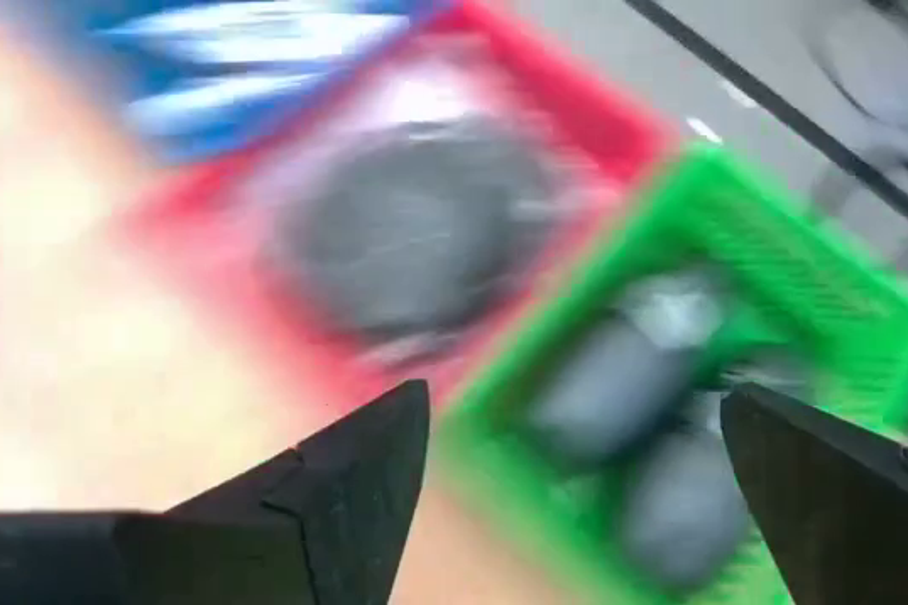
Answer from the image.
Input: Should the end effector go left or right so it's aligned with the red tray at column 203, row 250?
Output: left
